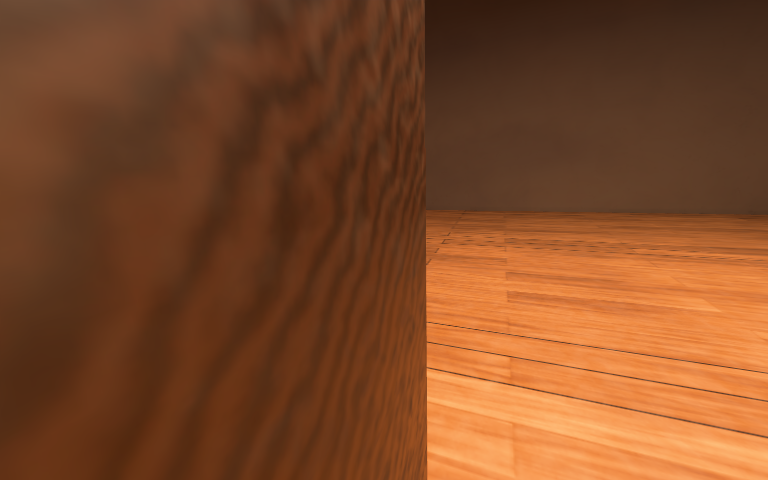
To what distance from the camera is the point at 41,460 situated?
2.61 inches

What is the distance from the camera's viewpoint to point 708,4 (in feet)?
8.53

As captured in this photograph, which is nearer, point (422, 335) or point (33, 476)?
point (33, 476)

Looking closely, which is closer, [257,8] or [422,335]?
[257,8]

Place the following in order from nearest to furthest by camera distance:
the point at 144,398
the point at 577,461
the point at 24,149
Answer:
the point at 24,149, the point at 144,398, the point at 577,461

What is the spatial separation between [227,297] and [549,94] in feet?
12.70

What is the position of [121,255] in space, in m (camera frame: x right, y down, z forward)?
(-0.069, 0.004, 0.078)

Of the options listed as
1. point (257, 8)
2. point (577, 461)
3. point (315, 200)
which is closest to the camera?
point (257, 8)

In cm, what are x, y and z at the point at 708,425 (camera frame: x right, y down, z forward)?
(71.8, 41.1, 66.1)

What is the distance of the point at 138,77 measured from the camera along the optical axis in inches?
3.15

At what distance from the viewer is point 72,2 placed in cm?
6.7

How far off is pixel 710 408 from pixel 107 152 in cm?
113.0

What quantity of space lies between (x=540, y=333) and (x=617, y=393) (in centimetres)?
28.8

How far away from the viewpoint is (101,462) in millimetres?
77

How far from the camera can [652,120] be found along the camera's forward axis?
291.4 cm

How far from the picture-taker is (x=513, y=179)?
11.401 ft

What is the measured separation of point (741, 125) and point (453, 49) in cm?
277.7

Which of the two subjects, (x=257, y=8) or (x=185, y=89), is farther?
(x=257, y=8)

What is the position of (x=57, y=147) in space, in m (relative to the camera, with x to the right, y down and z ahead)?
(-0.072, -0.021, 0.066)

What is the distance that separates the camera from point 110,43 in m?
0.07

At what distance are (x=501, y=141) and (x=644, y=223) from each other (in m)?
1.58

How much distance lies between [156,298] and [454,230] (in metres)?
2.67

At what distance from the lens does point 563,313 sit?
1163 mm
